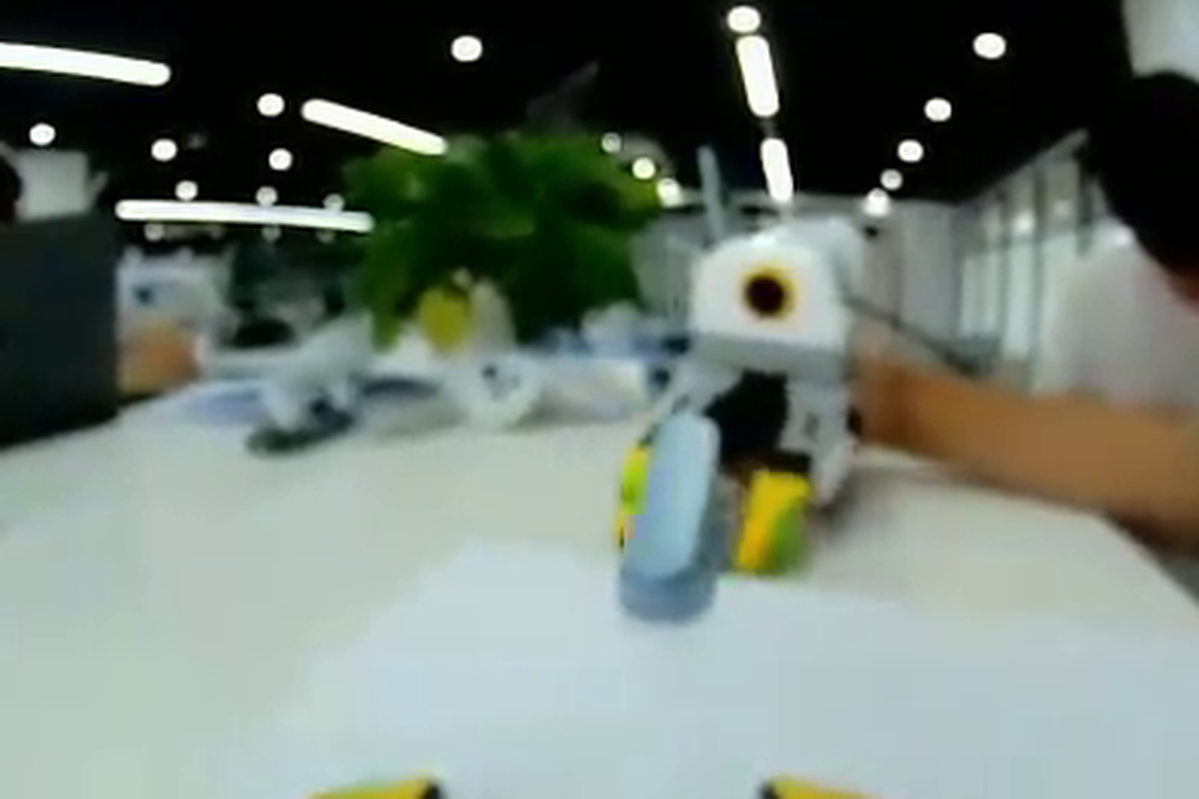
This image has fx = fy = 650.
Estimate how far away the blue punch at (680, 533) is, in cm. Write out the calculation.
True span ≈ 6.6 cm
Edges: (658, 619), (709, 423)
Span in pixels = √((709 − 658)² + (619 − 423)²) = 203 px
Distance = focal length × true span / span in pixels = 650 × 6.6 / 203 = 21.1 cm
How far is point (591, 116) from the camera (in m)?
1.74
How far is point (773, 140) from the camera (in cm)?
495.4
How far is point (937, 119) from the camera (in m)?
4.16
